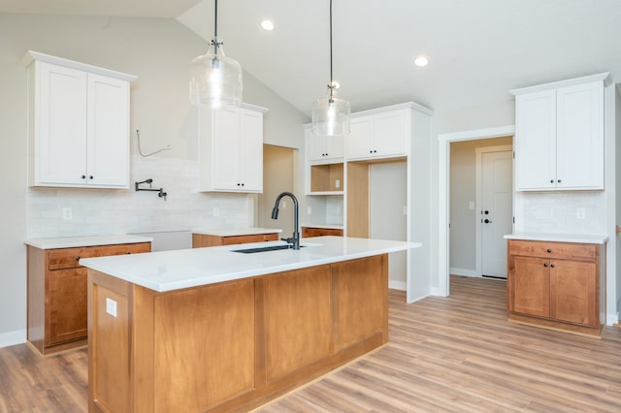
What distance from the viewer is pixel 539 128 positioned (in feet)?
13.2

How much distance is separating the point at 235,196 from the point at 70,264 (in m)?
2.22

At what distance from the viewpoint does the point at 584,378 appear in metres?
2.70

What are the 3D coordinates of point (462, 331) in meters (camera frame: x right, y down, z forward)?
(1.41, 1.16, 3.73)

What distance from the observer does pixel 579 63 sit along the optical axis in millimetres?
3752

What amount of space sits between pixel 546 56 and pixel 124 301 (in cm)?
407

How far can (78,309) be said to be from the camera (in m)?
3.27

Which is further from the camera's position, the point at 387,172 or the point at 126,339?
the point at 387,172

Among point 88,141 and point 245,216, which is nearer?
point 88,141

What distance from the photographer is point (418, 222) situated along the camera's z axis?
4.94 metres

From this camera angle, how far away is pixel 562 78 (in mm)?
3980

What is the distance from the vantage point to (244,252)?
261 centimetres

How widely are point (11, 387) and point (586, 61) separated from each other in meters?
5.26

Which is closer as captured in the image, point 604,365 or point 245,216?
point 604,365

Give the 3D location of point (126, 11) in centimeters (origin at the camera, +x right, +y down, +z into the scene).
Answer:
(-179, -191, 391)

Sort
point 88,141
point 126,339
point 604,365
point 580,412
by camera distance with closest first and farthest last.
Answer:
1. point 126,339
2. point 580,412
3. point 604,365
4. point 88,141

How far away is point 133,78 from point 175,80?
771 millimetres

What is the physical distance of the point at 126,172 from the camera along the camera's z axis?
3.70m

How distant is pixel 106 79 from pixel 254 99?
6.81 feet

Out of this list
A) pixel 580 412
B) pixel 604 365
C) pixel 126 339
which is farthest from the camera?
pixel 604 365

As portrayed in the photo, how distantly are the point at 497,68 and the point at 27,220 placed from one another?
4659 mm

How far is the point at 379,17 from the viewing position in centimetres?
384

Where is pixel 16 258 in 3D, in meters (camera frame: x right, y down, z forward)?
(-2.50, 0.44, 3.42)
